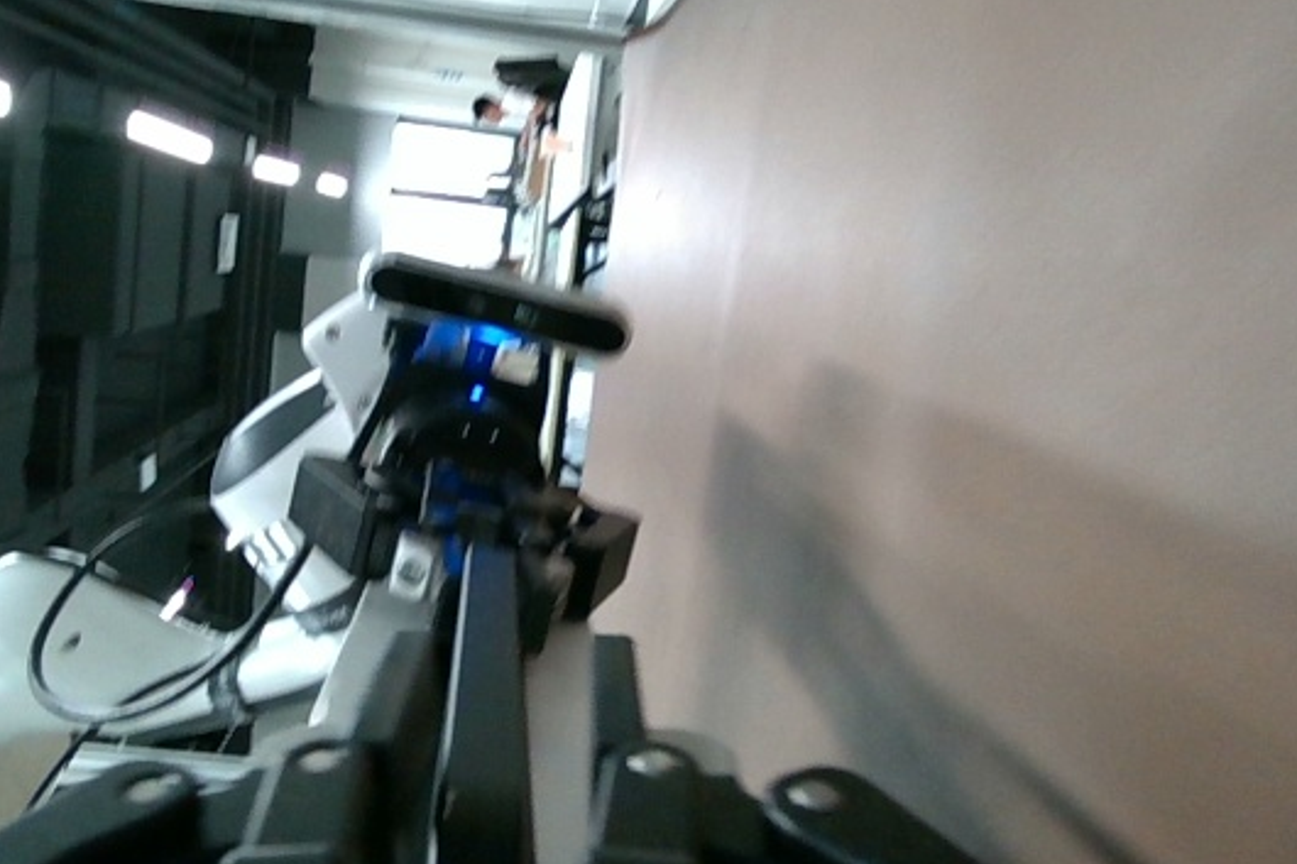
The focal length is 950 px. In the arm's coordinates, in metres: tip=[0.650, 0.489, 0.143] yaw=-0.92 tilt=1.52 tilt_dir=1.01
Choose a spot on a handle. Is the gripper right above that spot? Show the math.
Handle: pixel (488, 696)
Where the gripper would land: (1278, 749)
Error right in the image ~ 0.016 m (as if seen from straight overhead; perspective puts the point's pixel left of the landing spot)
Error up in the image ~ -0.016 m (as if seen from straight overhead; perspective puts the point's pixel above the landing spot)
Image right, in the arm's axes = (cos(yaw), sin(yaw)) = (cos(-0.92), sin(-0.92)) = (0.606, -0.796)
Image up, in the arm's axes = (-sin(yaw), cos(yaw)) = (0.796, 0.606)
Move = error right * image right + error up * image up = 0.016 * (0.606, -0.796) + (-0.016) * (0.796, 0.606) = (-0.003, -0.022) m
New position = tip + move = (0.650, 0.489) + (-0.003, -0.022) = (0.647, 0.467) m
Length of the move = sqrt((-0.003)**2 + (-0.022)**2) = 0.022 m
Lined up (within 0.02 m)? 0.022 >= 0.02, so no
